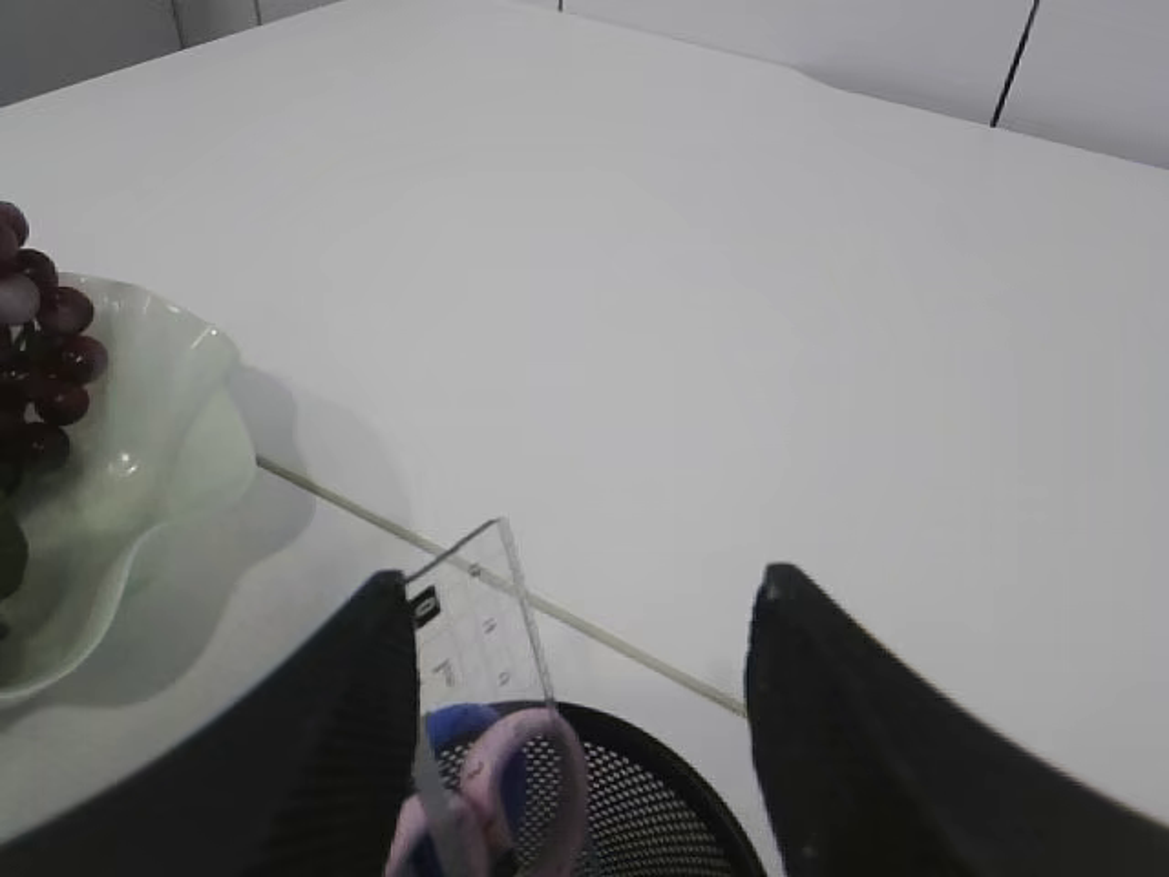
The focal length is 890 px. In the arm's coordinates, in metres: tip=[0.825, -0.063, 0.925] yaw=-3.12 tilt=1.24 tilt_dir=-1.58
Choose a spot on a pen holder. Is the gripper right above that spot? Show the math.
Pen holder: pixel (640, 804)
Spot straight below the gripper: (550, 784)
Gap right in the image: about 0.018 m
Gap up in the image: about 0.002 m
Image right, in the arm's axes = (cos(yaw), sin(yaw)) = (cos(-3.12), sin(-3.12)) = (-1.000, -0.022)
Image up, in the arm's axes = (-sin(yaw), cos(yaw)) = (0.022, -1.000)
Move = gap right * image right + gap up * image up = 0.018 * (-1.000, -0.022) + 0.002 * (0.022, -1.000) = (-0.018, -0.002) m
Goal = tip + move = (0.825, -0.063) + (-0.018, -0.002) = (0.807, -0.065) m
Distance to move = sqrt((-0.018)^2 + (-0.002)^2) = 0.018 m
Lined up (within 0.02 m)? 0.018 < 0.02, so yes
